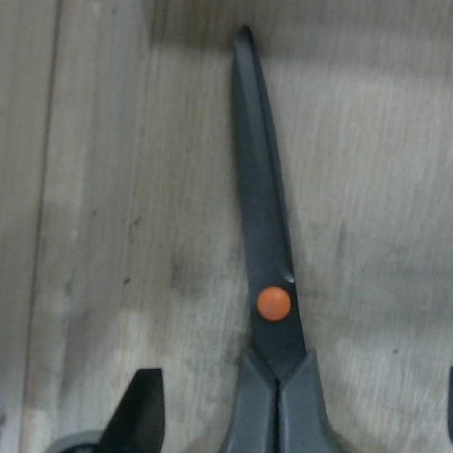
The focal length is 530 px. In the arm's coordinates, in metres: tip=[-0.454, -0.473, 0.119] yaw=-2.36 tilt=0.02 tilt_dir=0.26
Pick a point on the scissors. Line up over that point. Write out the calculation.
Scissors: pixel (263, 240)
Where the gripper would land: (304, 417)
Offset right in the picture: about -0.012 m
Offset up in the picture: about 0.057 m
Picture right, in the arm's axes = (cos(yaw), sin(yaw)) = (cos(-2.36), sin(-2.36)) = (-0.710, -0.704)
Picture up, in the arm's axes = (-sin(yaw), cos(yaw)) = (0.704, -0.710)
Move = offset right * picture right + offset up * picture up = -0.012 * (-0.710, -0.704) + 0.057 * (0.704, -0.710) = (0.049, -0.032) m
Target = tip + move = (-0.454, -0.473) + (0.049, -0.032) = (-0.405, -0.505) m
Length of the move = sqrt(0.049^2 + (-0.032)^2) = 0.059 m
Lined up before moving (within 0.02 m)? 0.059 >= 0.02, so no
